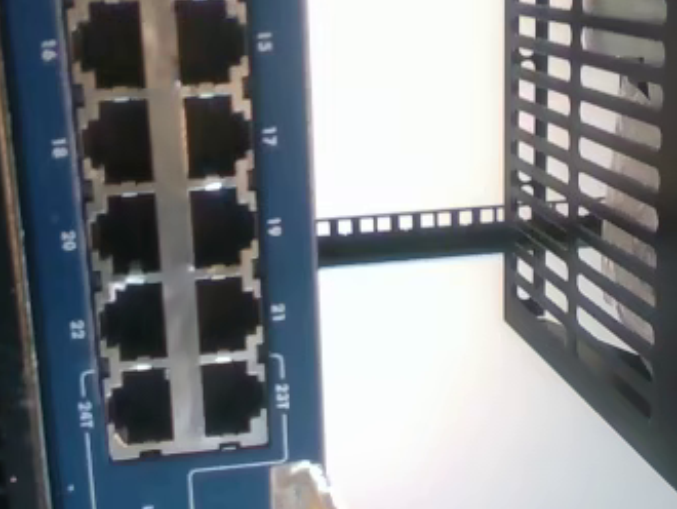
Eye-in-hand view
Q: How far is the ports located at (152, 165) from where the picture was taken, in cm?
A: 19.9 centimeters
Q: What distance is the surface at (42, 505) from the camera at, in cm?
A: 19.6 centimeters
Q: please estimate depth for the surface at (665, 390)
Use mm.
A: 478 millimeters
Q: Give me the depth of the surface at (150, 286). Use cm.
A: 20.3 centimeters
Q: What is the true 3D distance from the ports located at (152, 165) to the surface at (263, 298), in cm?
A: 2.8 centimeters
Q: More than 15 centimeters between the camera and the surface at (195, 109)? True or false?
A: true
